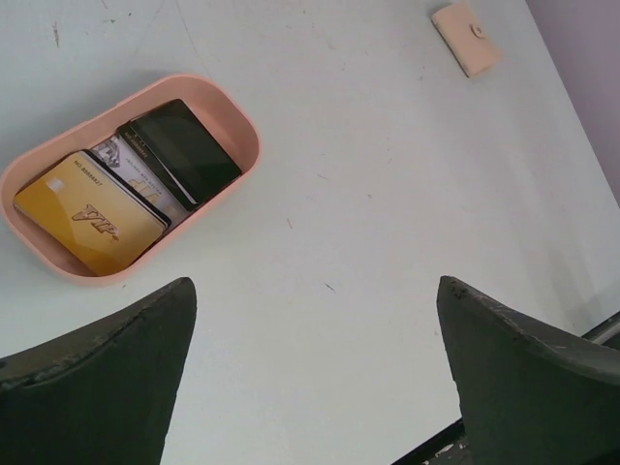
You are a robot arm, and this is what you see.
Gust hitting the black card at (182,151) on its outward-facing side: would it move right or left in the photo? Right
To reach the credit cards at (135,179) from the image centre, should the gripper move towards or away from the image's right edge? Away from
